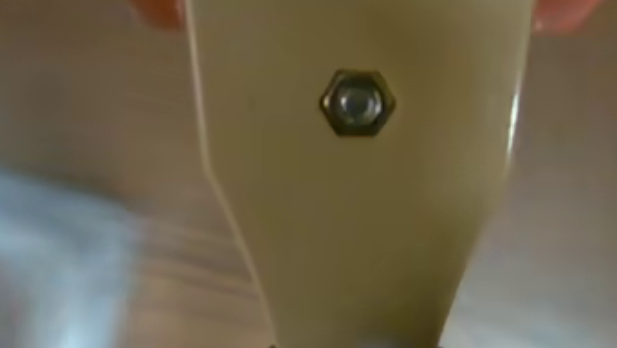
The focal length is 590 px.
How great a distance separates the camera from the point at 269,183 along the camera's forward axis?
0.067 meters

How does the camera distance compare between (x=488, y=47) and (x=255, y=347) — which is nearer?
(x=488, y=47)

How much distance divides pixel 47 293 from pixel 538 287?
9.95 inches

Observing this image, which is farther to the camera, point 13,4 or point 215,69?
point 13,4

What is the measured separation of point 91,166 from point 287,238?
25.5 centimetres

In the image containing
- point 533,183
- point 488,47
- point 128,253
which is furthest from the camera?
point 128,253

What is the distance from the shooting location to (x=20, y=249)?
1.018 feet

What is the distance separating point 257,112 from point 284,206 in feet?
0.038

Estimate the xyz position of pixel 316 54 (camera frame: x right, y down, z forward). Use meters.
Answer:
(0.001, -0.012, 0.060)

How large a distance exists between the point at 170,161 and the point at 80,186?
4.8 centimetres

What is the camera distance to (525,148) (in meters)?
0.284

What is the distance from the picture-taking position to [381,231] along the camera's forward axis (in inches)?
2.66

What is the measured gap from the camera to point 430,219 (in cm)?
6.6

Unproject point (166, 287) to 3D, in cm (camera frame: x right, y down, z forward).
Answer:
(-7.2, 5.8, 30.8)

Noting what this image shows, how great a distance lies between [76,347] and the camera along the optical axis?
12.46 inches

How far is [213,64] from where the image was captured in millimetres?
62

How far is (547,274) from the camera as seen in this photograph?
11.53 inches

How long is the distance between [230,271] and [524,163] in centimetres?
15.8

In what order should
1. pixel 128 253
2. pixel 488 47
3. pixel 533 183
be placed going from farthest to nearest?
pixel 128 253 > pixel 533 183 > pixel 488 47

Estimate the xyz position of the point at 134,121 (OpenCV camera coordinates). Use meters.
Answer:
(-0.085, -0.026, 0.296)

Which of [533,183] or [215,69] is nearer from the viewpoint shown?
[215,69]

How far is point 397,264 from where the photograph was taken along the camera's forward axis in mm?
69
